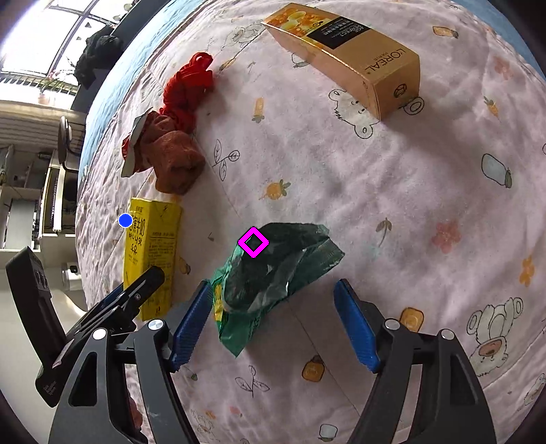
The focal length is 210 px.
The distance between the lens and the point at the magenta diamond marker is 3.6 inches.
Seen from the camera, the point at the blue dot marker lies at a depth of 10.2 inches.
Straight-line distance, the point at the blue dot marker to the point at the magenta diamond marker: 10.6 inches.
